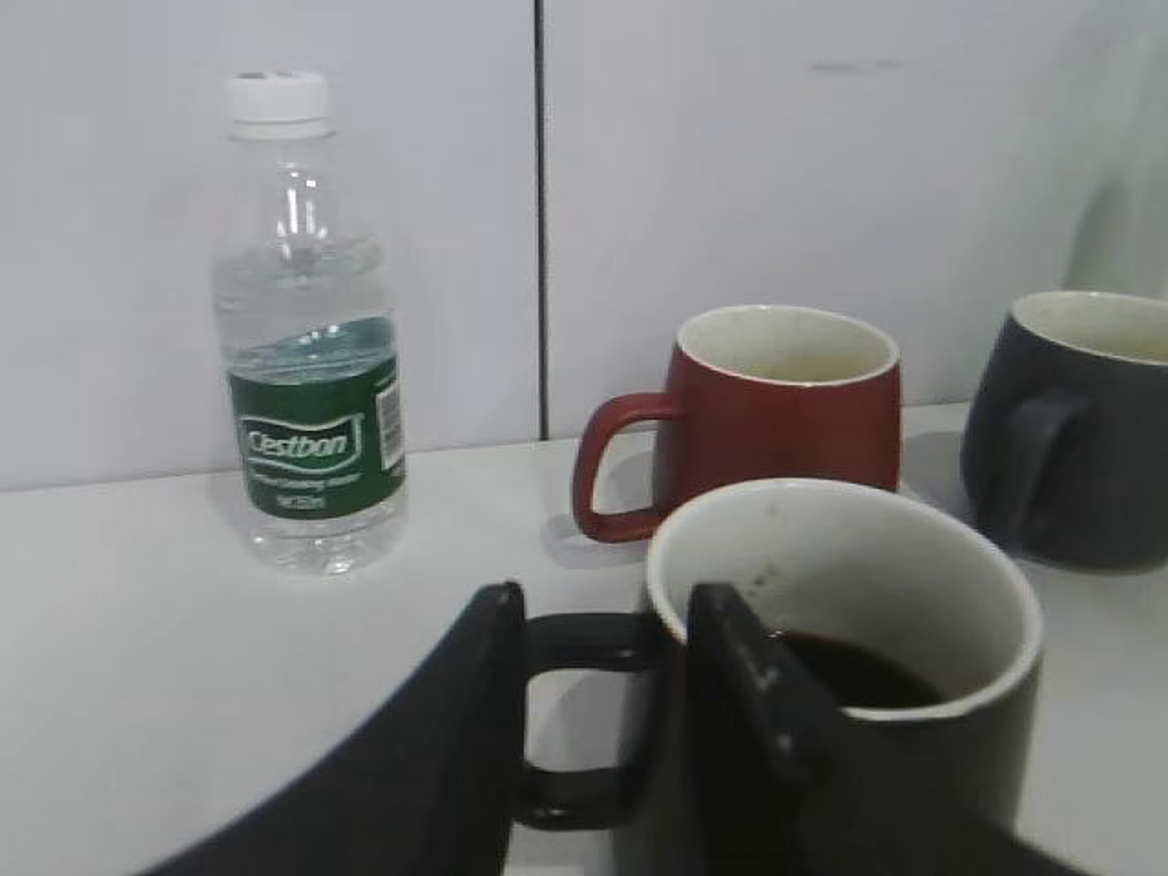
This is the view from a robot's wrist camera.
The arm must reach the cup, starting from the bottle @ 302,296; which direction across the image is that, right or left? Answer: right
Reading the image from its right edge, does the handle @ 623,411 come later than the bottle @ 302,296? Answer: no
